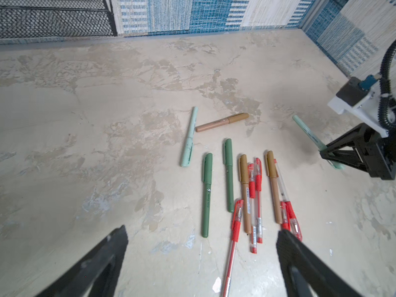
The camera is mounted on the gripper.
**How far is the surface at (24,100) from where the picture was taken?**
approximately 30.4 centimeters

**How far is the gold-brown pen near (221,121) from where the picture was taken?**
approximately 37.2 centimeters

**How far is the surface at (194,17) from where the picture was taken?**
approximately 49.9 centimeters

**How far is the surface at (248,26) from where the picture was taken?**
approximately 61.0 centimeters

**How far is the surface at (345,89) from where the picture was taken?**
approximately 25.8 centimeters

